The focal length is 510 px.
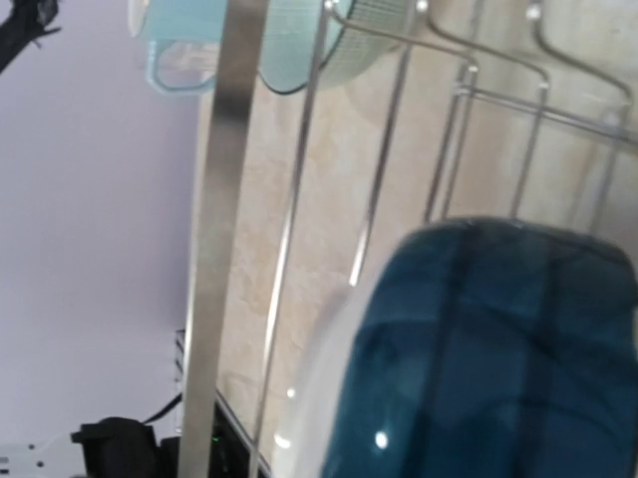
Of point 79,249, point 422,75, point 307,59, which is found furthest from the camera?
point 79,249

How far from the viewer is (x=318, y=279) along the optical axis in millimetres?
330

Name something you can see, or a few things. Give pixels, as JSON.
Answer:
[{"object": "bowl", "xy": [478, 349]}]

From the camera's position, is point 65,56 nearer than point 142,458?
No

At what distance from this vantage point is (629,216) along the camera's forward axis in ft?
0.493

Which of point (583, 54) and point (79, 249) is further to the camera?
point (79, 249)

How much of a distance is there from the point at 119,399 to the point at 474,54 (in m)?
0.631

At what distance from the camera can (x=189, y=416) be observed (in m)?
0.198

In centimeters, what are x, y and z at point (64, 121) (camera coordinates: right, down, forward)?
(-28.0, -13.2, 52.8)

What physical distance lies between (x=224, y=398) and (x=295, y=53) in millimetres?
361

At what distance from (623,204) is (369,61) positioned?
0.126 metres

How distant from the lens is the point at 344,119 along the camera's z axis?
29.9cm

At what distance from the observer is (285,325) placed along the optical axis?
37.5cm

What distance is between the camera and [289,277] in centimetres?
36.8

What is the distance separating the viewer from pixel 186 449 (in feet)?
0.664

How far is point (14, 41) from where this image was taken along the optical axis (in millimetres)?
139

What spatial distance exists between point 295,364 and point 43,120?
395 mm

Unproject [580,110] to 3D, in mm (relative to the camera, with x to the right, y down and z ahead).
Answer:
(94, -46, 165)
